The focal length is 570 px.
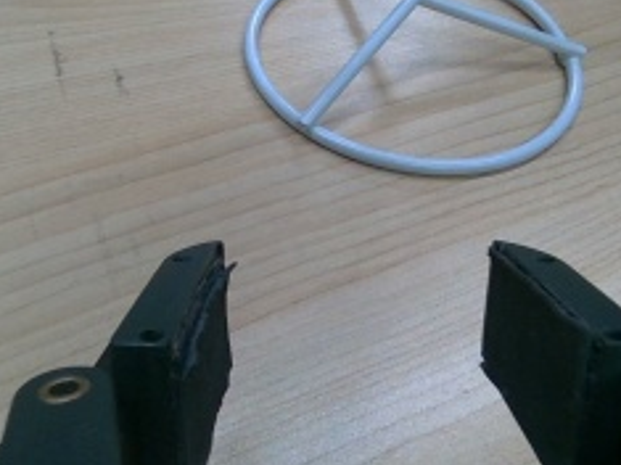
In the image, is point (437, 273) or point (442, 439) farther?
point (437, 273)

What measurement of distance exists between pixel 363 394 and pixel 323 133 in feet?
0.302

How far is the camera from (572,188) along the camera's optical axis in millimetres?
199

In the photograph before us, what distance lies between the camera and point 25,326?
15.4 centimetres

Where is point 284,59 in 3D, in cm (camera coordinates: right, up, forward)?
(-1.1, 6.8, 22.8)

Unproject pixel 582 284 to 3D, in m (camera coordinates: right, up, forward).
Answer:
(0.039, -0.008, 0.084)

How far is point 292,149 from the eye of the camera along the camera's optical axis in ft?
0.658

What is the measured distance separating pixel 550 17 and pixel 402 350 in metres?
0.174

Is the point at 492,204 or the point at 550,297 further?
the point at 492,204

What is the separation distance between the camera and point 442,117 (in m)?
0.215

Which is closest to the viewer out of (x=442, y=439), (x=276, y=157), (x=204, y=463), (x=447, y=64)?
(x=204, y=463)

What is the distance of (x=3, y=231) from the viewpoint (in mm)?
171

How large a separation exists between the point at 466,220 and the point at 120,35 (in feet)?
0.503

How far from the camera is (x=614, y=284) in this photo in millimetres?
177

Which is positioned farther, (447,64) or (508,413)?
(447,64)

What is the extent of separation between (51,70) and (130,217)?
0.079 meters

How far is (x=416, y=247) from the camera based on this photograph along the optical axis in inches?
7.08

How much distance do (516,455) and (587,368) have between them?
8.4 centimetres

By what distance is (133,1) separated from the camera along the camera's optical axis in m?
0.244

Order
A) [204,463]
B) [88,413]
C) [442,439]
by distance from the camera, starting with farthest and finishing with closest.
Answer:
[442,439] > [204,463] > [88,413]

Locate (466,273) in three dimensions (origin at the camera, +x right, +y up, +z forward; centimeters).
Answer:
(4.7, -1.3, 17.5)

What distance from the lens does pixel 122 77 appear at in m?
0.215

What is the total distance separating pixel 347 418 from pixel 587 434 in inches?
3.16
